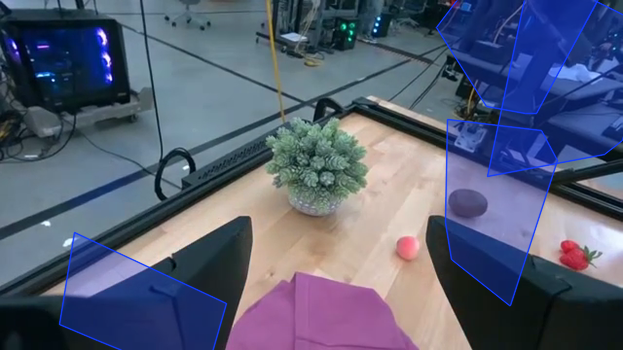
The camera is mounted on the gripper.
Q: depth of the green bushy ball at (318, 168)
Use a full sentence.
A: From the lens, the green bushy ball at (318, 168) is about 42.8 cm away.
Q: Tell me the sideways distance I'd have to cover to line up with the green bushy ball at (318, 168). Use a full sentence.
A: The lateral shift required before the jaws line up with the green bushy ball at (318, 168) is 0.5 cm to the left.
